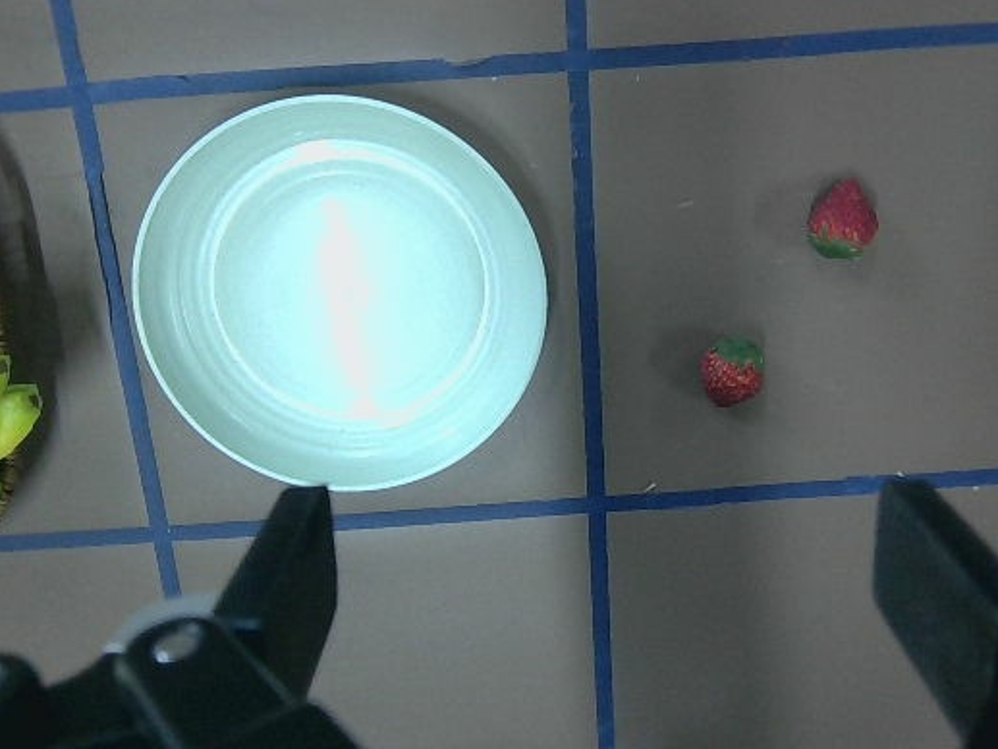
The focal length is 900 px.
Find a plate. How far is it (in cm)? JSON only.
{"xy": [340, 305], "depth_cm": 45.3}
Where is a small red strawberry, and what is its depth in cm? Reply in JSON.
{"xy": [730, 367], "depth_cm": 44.9}
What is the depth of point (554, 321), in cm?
46.6
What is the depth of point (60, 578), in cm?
49.8
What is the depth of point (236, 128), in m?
0.412
